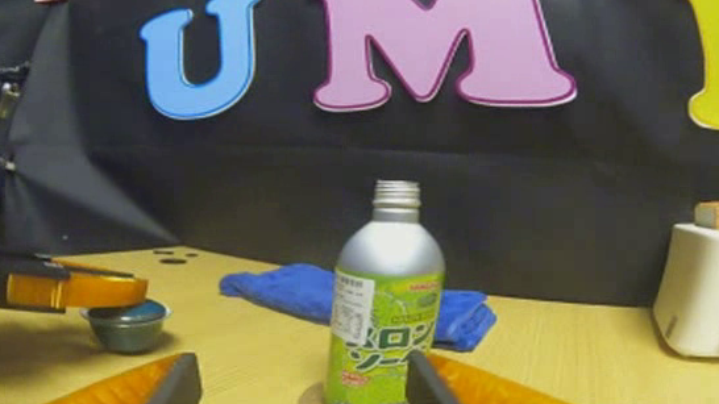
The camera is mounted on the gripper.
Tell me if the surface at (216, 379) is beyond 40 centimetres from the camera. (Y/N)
N
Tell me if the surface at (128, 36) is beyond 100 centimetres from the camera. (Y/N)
N
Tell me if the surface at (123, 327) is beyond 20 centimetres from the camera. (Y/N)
Y
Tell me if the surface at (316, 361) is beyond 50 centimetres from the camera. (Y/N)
N
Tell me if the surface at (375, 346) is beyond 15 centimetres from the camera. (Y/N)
Y
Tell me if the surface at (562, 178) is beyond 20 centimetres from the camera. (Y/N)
Y
